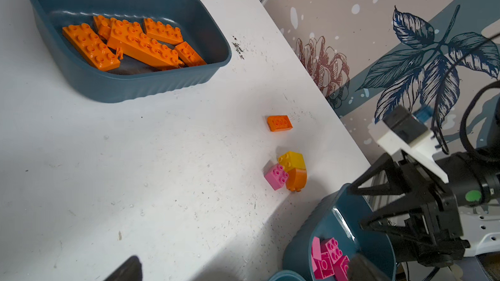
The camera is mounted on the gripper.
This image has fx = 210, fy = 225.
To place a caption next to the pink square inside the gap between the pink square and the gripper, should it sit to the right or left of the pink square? left
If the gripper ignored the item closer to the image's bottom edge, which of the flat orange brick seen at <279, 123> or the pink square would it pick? the flat orange brick
